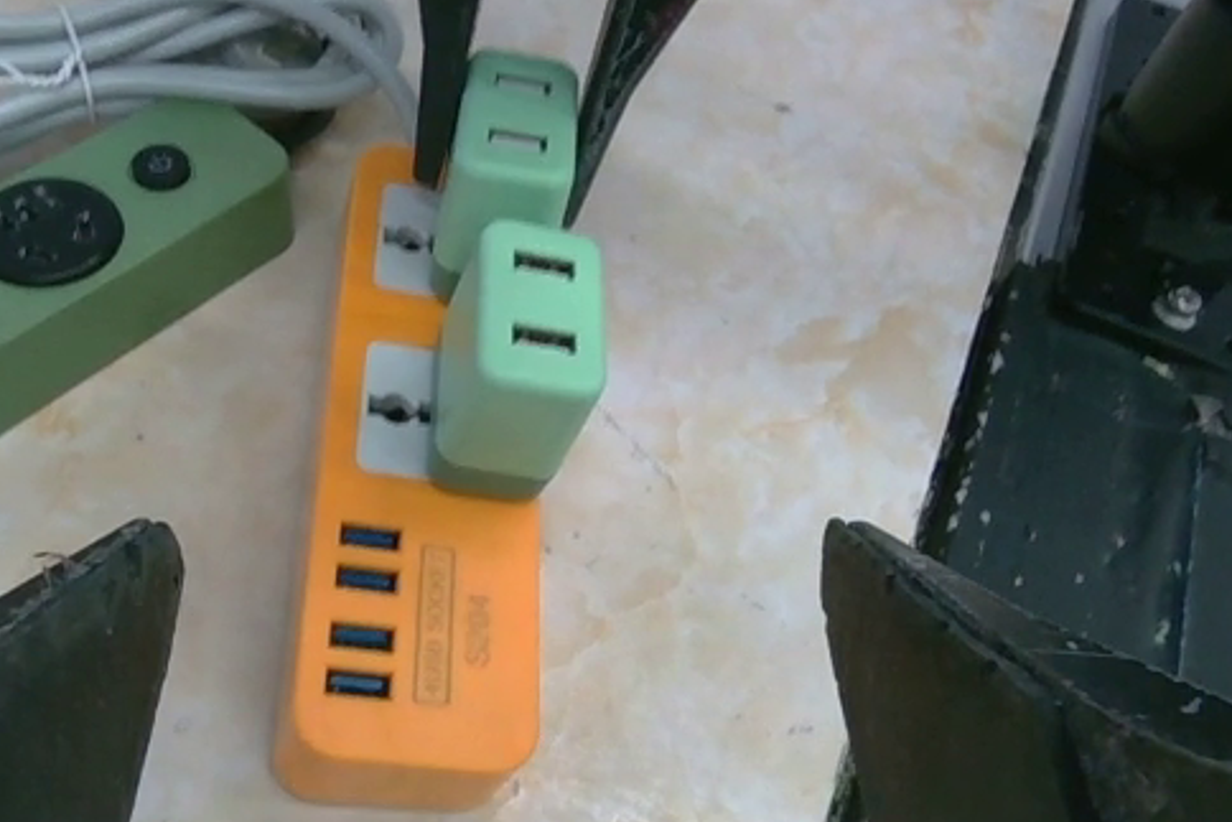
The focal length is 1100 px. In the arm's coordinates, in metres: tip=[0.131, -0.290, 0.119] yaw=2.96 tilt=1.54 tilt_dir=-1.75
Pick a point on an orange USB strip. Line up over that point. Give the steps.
Orange USB strip: pixel (408, 726)
Going straight down, the gripper lands at: (454, 752)
Gap right in the picture: about -0.009 m
Gap up in the picture: about 0.004 m
Picture right, in the arm's axes = (cos(yaw), sin(yaw)) = (cos(2.96), sin(2.96)) = (-0.984, 0.181)
Picture up, in the arm's axes = (-sin(yaw), cos(yaw)) = (-0.181, -0.984)
Move = gap right * picture right + gap up * picture up = -0.009 * (-0.984, 0.181) + 0.004 * (-0.181, -0.984) = (0.008, -0.006) m
Target = tip + move = (0.131, -0.290) + (0.008, -0.006) = (0.139, -0.296) m
Length of the move = sqrt(0.008^2 + (-0.006)^2) = 0.010 m
Already lined up (within 0.02 m)? 0.010 < 0.02, so yes
